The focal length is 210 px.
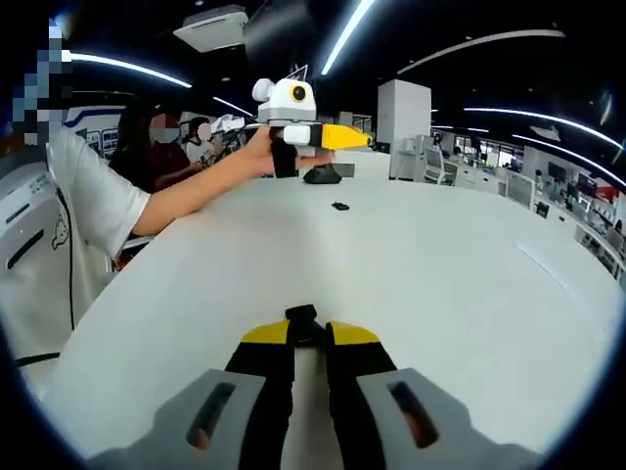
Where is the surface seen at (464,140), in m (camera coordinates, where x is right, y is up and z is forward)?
(4.107, 2.524, 4.015)

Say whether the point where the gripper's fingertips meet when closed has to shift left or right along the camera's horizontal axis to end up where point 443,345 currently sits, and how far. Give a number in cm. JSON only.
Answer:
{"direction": "right", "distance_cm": 7.7}

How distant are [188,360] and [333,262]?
151mm

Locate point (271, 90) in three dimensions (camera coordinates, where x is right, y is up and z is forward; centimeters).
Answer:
(-5.8, 20.5, 24.0)

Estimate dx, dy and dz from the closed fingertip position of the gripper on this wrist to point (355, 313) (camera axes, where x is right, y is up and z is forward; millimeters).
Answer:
(20, -2, 10)

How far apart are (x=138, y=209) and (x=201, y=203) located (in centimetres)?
12.2

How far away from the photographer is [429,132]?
3989 millimetres

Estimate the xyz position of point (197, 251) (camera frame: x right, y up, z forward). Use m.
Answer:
(-0.133, -0.020, 0.211)

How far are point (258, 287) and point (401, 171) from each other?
15.604 feet

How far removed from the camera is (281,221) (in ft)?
0.941

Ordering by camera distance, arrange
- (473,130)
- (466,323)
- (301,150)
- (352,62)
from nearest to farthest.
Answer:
(466,323)
(301,150)
(352,62)
(473,130)

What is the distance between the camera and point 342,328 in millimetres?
102

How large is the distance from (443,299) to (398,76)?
17.939 ft

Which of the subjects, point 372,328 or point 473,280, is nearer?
point 372,328

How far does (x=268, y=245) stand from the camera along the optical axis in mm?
227

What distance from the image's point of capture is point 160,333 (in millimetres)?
106

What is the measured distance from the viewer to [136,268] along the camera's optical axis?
0.169m

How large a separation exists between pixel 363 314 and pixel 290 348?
0.068 m

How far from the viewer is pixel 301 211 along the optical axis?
1.068 ft

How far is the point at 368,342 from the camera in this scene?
0.087 metres

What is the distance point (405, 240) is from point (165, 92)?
5849mm

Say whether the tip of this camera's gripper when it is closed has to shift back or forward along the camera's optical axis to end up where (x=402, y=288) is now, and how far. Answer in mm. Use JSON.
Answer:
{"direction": "forward", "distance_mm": 32}

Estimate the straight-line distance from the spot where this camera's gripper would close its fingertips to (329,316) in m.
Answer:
0.009

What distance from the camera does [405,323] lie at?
0.411 ft

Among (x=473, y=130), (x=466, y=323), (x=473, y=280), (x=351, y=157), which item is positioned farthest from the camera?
(x=473, y=130)

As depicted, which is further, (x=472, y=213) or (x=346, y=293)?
(x=472, y=213)

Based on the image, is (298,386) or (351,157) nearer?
(298,386)
